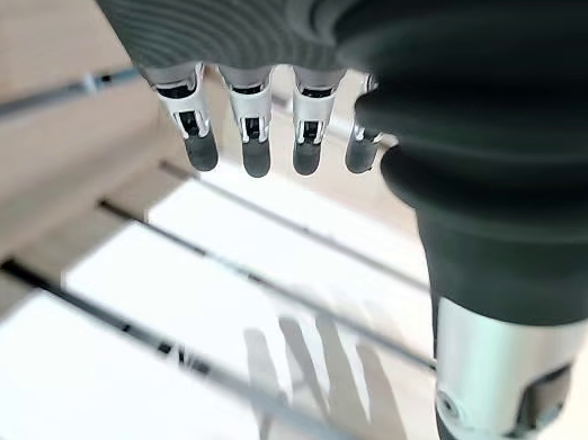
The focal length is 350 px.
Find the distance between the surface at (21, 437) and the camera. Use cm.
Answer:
15.3cm
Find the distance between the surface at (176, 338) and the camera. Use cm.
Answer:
21.5cm
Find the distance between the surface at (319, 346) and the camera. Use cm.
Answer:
24.6cm
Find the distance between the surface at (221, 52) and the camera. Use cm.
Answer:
8.5cm
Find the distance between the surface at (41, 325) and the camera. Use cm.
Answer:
19.5cm
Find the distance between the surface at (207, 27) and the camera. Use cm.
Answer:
7.6cm
